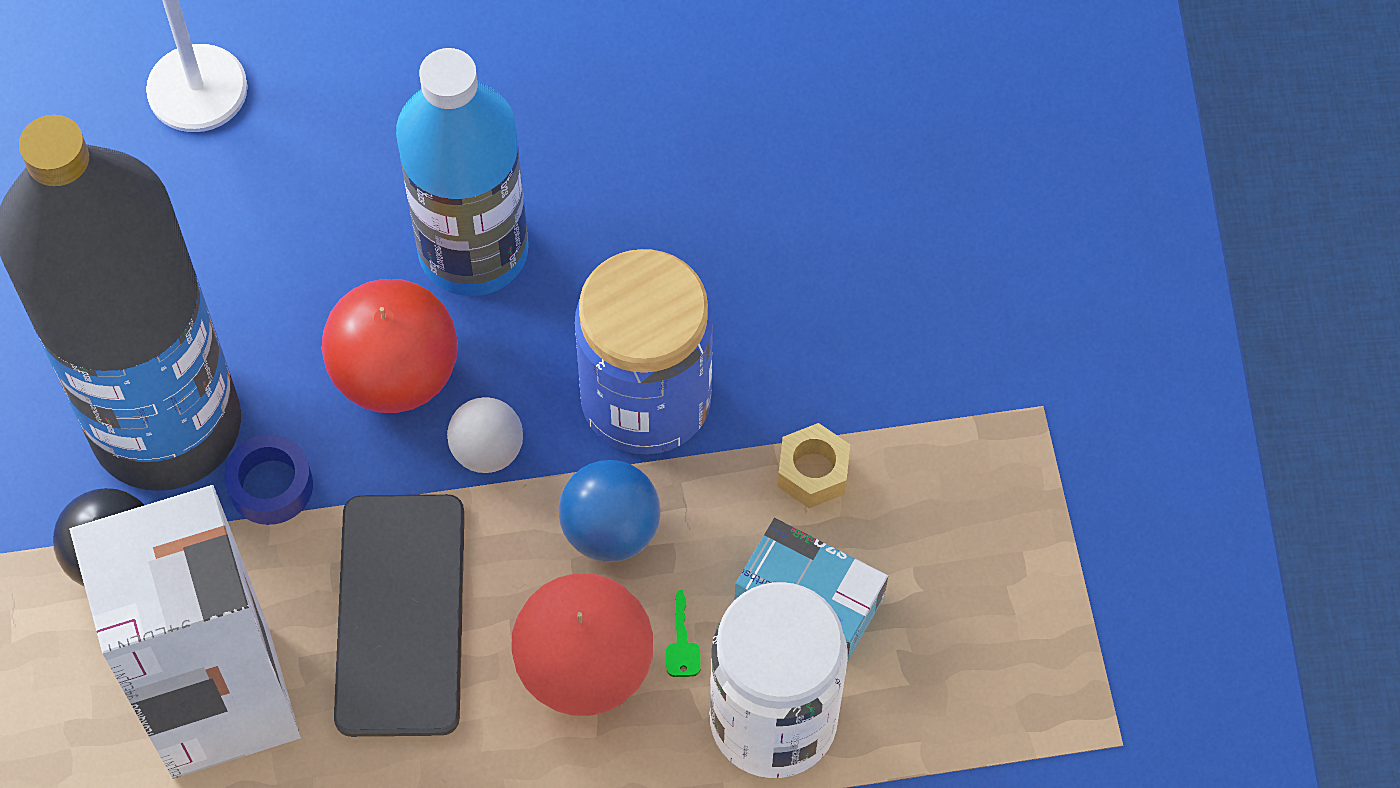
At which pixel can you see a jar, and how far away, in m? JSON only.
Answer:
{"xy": [644, 351], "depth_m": 1.444}

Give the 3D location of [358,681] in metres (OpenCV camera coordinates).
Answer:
(-0.187, 0.157, 1.478)

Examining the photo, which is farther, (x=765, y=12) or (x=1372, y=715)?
(x=1372, y=715)

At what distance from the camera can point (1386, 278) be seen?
2.371m

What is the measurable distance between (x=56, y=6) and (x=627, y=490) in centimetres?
50.6

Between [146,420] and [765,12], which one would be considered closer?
[146,420]

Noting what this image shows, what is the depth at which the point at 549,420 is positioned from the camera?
155.8cm

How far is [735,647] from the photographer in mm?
1364

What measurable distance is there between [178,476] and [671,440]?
0.279 metres

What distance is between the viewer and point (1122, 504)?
5.042 feet

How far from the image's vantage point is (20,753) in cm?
146.8

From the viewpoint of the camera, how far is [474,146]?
1.461 metres

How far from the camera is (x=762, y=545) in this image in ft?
4.883

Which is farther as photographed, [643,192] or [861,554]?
[643,192]

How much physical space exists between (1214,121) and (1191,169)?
83.1 centimetres

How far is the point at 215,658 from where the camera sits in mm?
1335

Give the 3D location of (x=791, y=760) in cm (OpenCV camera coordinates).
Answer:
(4.9, 19.5, 143.4)

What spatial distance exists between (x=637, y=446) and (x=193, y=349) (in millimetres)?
260

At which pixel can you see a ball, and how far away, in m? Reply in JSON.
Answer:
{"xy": [609, 511], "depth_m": 1.473}
